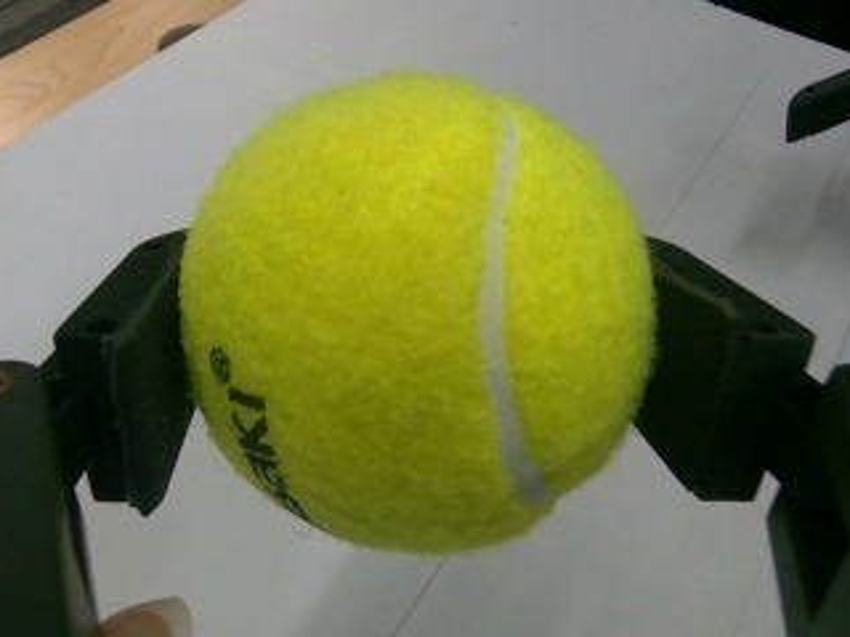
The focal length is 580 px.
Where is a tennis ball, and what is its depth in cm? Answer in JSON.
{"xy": [415, 285], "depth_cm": 5.0}
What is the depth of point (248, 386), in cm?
5.6
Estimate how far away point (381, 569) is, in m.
0.202
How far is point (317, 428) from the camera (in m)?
0.054
